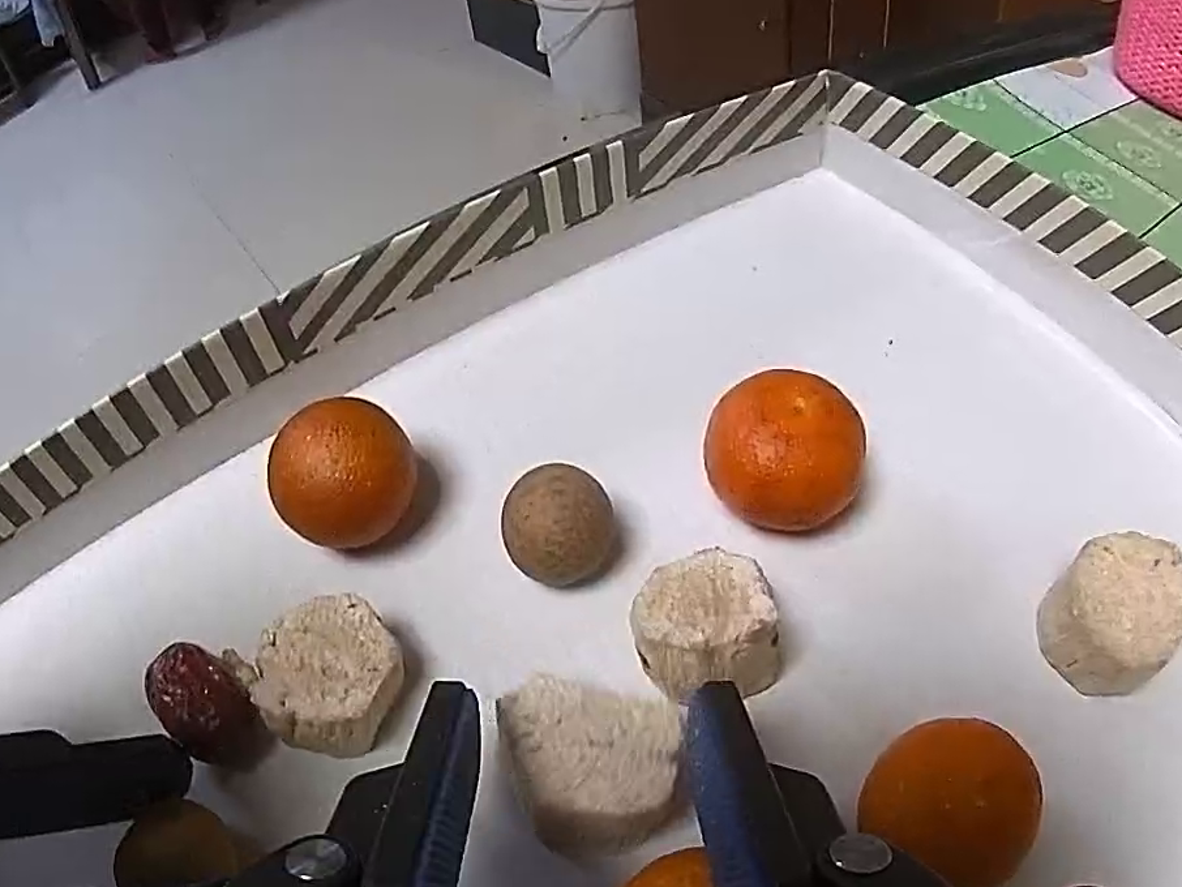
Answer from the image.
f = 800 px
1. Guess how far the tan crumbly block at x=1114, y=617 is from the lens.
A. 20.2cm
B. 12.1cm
B. 12.1cm
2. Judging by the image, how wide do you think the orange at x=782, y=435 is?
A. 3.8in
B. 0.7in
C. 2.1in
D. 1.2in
D. 1.2in
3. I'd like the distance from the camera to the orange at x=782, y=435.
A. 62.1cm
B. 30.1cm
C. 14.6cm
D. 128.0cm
C. 14.6cm
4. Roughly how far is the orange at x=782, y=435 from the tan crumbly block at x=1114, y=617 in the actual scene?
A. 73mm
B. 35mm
A. 73mm
